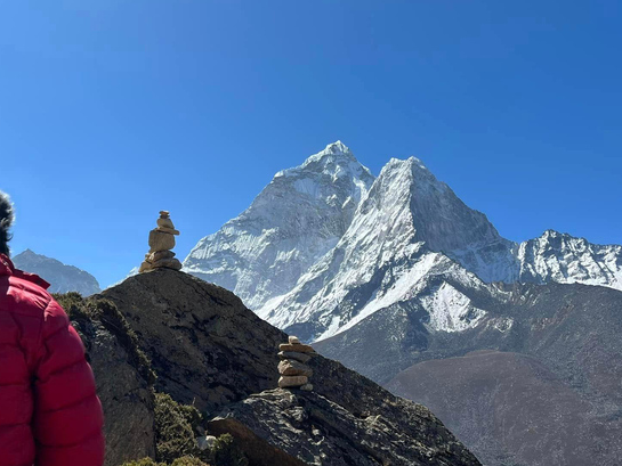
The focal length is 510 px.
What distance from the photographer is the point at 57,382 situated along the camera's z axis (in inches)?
109

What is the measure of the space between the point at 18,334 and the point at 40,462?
0.72 m

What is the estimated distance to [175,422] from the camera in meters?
11.1

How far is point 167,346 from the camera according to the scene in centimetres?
1597

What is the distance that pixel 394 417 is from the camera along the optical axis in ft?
56.6

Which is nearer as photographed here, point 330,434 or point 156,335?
point 330,434

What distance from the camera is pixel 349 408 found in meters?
16.8

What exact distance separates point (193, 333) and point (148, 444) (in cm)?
751

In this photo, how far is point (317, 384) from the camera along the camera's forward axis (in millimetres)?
16792

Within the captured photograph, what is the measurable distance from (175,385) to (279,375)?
4240 millimetres

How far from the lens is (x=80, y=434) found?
2821 mm

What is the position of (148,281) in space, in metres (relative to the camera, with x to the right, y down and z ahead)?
(-5.56, 1.69, 17.21)

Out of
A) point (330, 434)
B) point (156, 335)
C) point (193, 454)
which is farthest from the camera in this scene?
point (156, 335)

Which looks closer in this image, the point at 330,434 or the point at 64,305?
the point at 64,305

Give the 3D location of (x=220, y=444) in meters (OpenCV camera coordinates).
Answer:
(-1.97, 4.61, 11.01)

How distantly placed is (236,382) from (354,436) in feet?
15.7

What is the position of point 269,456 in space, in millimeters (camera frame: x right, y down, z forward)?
(-914, 4894, 11160)

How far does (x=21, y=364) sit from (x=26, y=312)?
0.94ft

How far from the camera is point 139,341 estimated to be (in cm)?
1546

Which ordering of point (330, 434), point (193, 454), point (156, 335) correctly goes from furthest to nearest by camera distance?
point (156, 335)
point (330, 434)
point (193, 454)

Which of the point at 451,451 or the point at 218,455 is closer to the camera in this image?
the point at 218,455

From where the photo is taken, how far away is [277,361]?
1840cm

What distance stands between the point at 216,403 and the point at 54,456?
43.6 feet
